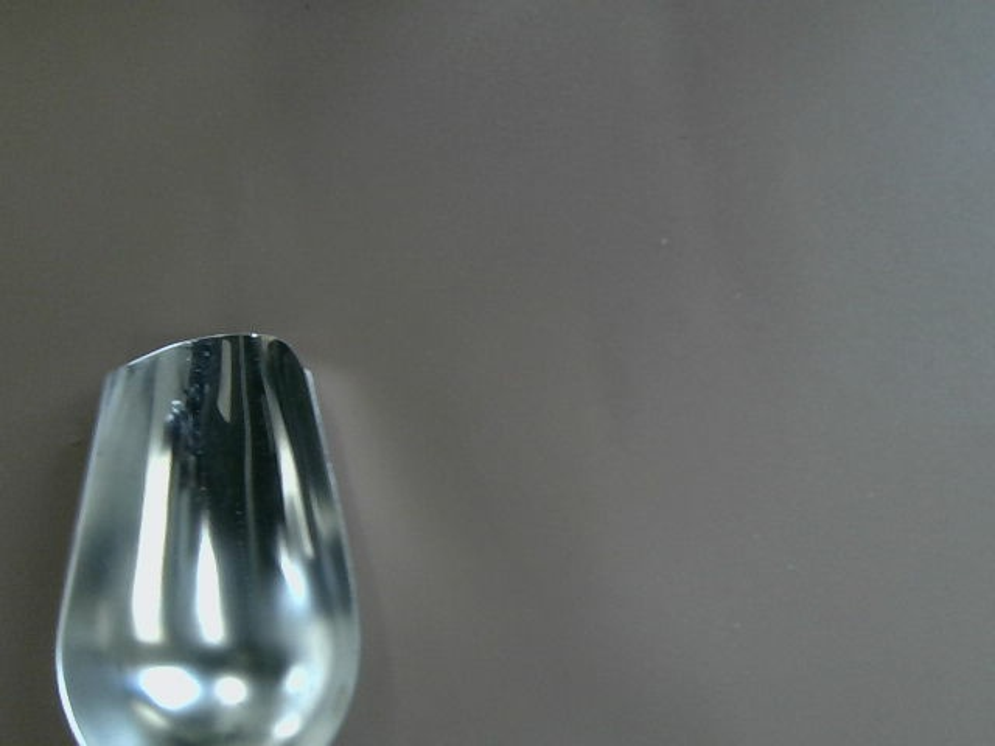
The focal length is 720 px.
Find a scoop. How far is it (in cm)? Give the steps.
Location: (209, 622)
Endpoints: (73, 540), (344, 540)
Apparent span = 344 - 73 = 271 px
Real span ≈ 10.1 cm
Depth = focal length · real span / apparent span = 720 · 10.1 / 271 = 26.8 cm
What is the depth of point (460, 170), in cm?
25.6
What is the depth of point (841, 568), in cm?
25.9
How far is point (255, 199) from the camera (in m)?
0.260
